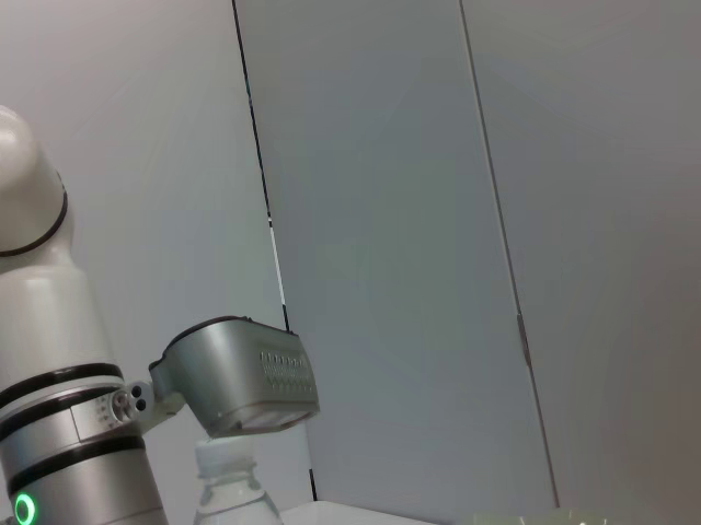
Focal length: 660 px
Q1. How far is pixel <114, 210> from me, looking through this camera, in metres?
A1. 0.825 metres

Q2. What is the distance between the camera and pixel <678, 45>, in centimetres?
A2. 48.8 centimetres

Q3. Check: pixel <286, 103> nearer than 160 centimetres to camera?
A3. yes

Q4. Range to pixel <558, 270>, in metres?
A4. 0.586 metres

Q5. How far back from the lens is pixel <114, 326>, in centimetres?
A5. 81.1 centimetres

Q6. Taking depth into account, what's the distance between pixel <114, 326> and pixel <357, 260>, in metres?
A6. 0.306 metres

